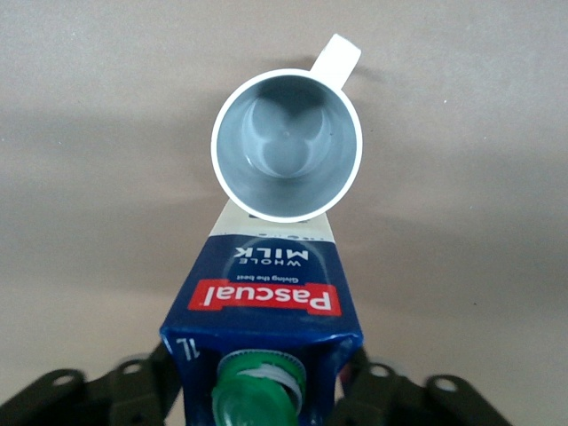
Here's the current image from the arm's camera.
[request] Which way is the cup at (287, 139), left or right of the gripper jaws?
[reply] Right.
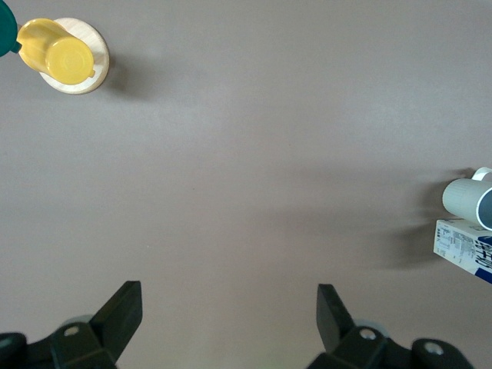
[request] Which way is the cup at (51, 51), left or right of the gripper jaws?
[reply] Left.
